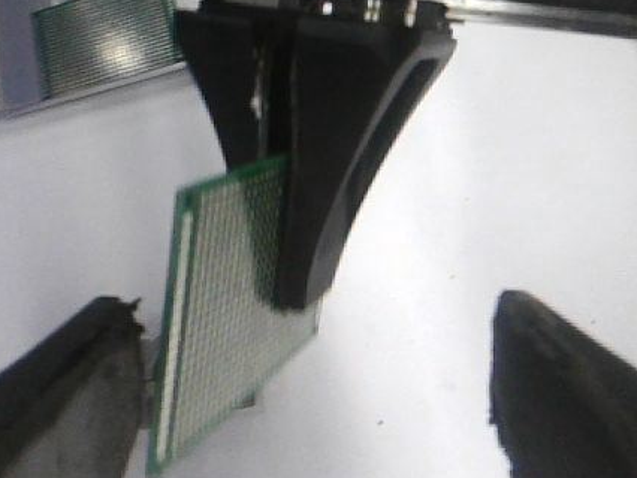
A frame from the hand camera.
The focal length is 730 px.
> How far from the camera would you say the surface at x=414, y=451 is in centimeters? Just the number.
30.9
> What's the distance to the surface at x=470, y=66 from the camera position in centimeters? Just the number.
34.9
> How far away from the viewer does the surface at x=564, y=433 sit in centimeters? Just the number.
9.8
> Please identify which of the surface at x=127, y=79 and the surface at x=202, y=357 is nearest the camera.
surface at x=202, y=357
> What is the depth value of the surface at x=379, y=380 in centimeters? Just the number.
31.8
